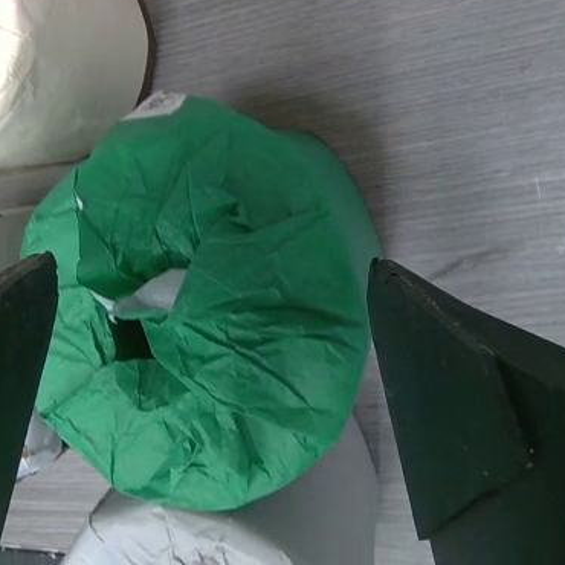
### What depth would a depth sensor at the camera report for the green roll near <217, 290>?
15.3 centimeters

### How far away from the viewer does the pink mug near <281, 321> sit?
pink mug not found

